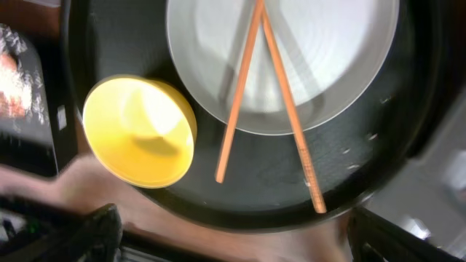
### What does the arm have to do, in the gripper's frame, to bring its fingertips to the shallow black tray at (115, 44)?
12.5 cm to the left, 5.1 cm up, 19.4 cm forward

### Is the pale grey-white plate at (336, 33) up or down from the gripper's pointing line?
up

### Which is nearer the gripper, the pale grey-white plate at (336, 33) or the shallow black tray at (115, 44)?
pale grey-white plate

